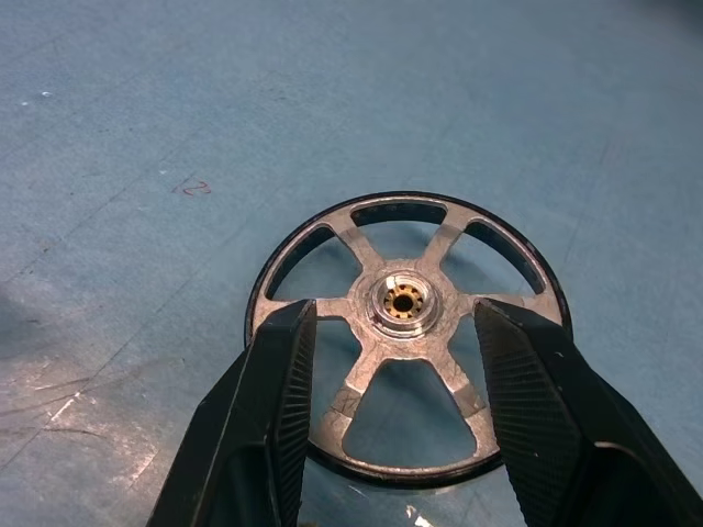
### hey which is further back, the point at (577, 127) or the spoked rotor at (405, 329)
The point at (577, 127)

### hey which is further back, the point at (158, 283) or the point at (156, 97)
The point at (156, 97)

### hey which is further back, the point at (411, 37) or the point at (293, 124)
The point at (411, 37)

